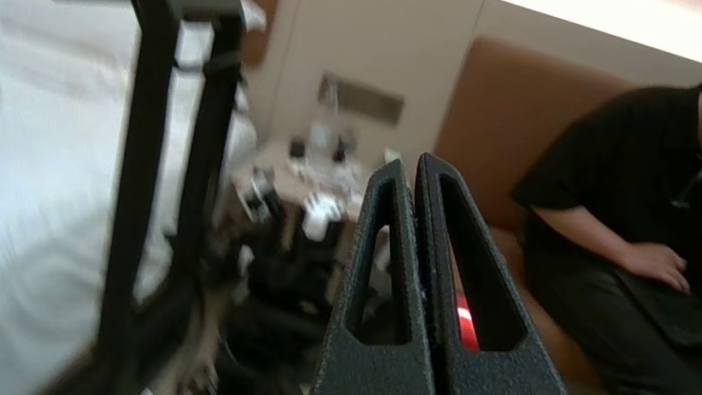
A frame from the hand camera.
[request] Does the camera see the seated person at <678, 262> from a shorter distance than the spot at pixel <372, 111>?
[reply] yep
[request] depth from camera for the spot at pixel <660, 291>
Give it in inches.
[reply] 48.6 in from the camera.
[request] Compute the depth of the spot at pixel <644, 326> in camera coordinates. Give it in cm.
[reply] It's 117.3 cm away.
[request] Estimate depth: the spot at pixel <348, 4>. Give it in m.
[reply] 1.698 m, roughly.
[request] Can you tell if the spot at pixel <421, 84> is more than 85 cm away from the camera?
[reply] yep
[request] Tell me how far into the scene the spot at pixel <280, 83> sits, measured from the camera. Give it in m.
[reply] About 1.796 m.
